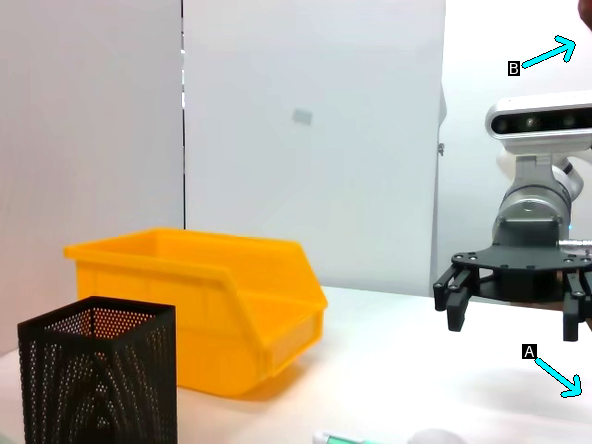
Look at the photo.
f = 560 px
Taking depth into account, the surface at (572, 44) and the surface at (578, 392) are 90.1 inches apart.
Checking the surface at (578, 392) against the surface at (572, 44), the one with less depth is the surface at (578, 392).
